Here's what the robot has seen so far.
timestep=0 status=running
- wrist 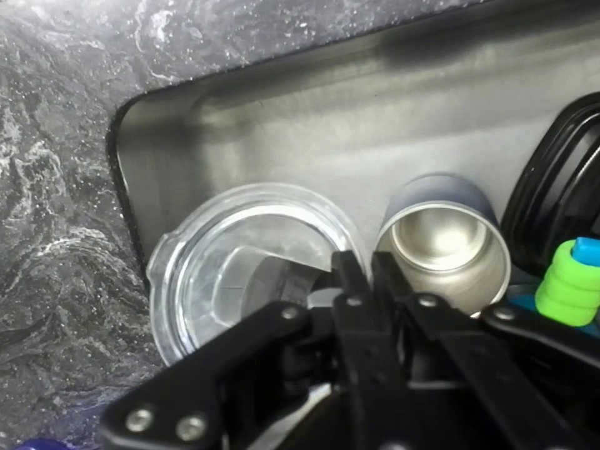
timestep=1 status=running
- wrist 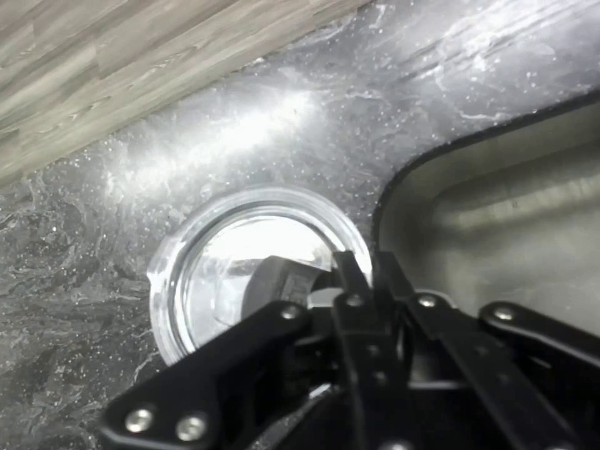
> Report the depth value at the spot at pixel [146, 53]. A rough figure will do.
The spot at pixel [146, 53] is at a depth of 140 cm.
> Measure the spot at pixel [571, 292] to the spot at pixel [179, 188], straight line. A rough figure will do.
distance from the spot at pixel [571, 292] to the spot at pixel [179, 188] is roughly 26 cm
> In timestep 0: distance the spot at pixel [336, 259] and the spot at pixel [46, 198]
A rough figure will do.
The estimated distance from the spot at pixel [46, 198] to the spot at pixel [336, 259] is 28 cm.
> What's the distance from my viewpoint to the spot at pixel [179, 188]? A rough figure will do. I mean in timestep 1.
By my estimate, the spot at pixel [179, 188] is 27 cm from the camera.
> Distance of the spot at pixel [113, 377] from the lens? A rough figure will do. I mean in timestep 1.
The spot at pixel [113, 377] appears at a camera distance of 28 cm.
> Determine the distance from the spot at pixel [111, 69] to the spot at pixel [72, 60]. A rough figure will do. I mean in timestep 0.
Taking depth into account, the spot at pixel [111, 69] and the spot at pixel [72, 60] are 3 cm apart.
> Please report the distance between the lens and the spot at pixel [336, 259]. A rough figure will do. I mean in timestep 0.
The depth of the spot at pixel [336, 259] is 17 cm.
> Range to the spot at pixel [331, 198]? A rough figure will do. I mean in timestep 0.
The spot at pixel [331, 198] appears at a camera distance of 42 cm.
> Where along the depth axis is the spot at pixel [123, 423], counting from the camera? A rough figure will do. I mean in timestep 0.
The spot at pixel [123, 423] is at a depth of 8 cm.
